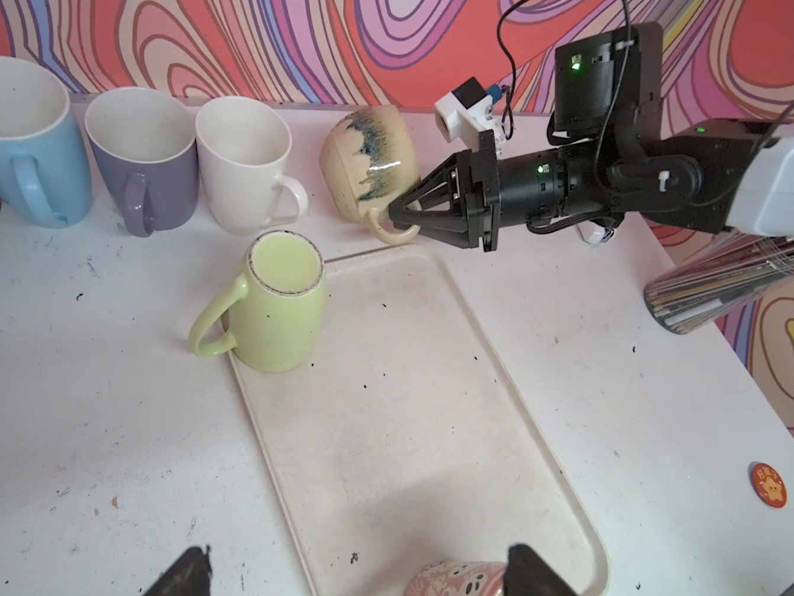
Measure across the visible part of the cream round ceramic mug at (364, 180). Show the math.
Physical span ≈ 8.7 cm
Edge pixels: (330, 192), (417, 164)
Span in the image = √((417 − 330)² + (192 − 164)²) = 91 px
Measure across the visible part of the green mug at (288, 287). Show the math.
Physical span ≈ 11.6 cm
Edge pixels: (238, 357), (317, 249)
Span in the image = √((317 − 238)² + (357 − 249)²) = 134 px
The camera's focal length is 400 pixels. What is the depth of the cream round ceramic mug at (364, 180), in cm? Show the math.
Distance = focal length × physical span / span in the image = 400 × 8.7 / 91 = 38.2 cm
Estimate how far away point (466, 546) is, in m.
0.354
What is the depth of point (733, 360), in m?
0.574
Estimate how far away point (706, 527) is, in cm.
43.9
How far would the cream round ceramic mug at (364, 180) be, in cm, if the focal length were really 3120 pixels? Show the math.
Distance = focal length × physical span / span in the image = 3120 × 8.7 / 91 = 298.3 cm
